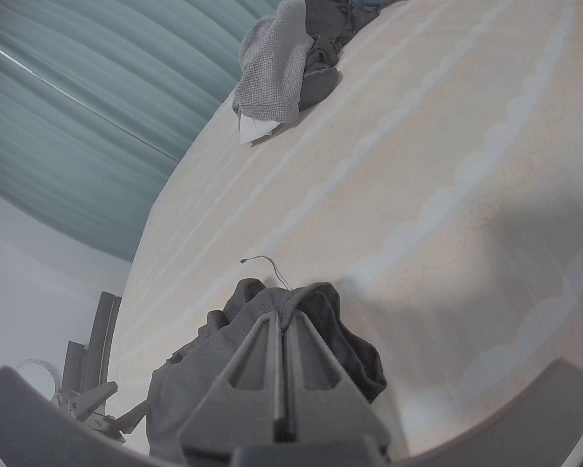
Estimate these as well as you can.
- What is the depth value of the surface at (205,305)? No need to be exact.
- I'd say 22 cm.
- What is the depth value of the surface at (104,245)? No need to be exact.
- 178 cm, roughly.
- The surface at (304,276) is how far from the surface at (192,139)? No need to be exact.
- Just about 160 cm.
